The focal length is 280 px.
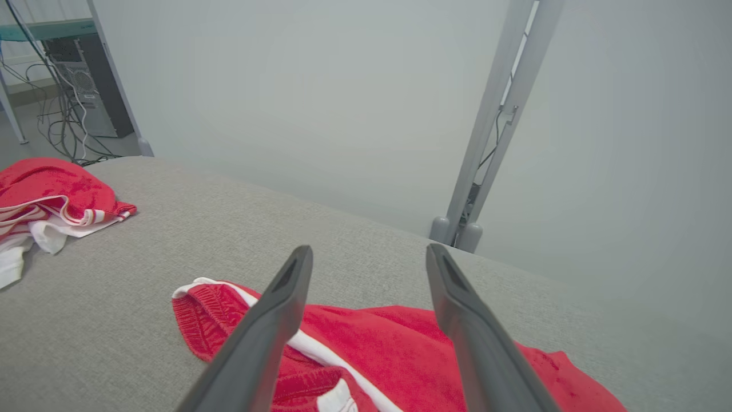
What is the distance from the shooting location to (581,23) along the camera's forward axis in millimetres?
378

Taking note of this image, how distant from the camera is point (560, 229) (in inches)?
20.55

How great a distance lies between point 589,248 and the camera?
51.5 cm

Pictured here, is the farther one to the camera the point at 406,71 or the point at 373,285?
the point at 406,71

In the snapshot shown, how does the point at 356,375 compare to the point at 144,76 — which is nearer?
the point at 356,375

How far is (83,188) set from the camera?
0.355 meters

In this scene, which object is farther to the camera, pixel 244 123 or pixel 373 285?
pixel 244 123

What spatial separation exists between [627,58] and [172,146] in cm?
107.9

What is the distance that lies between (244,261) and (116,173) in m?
0.348

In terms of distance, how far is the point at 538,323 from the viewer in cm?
32.4

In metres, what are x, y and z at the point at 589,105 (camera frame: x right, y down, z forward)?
(0.345, -0.152, 0.417)

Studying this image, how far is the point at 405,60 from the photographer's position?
0.488 m

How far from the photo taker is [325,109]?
23.44 inches

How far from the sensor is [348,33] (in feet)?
1.652

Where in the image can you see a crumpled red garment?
[394,343]

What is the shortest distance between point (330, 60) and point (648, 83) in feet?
1.659

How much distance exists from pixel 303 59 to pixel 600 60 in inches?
19.61

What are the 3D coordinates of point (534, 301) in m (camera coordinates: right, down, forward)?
(0.217, 0.123, 0.352)
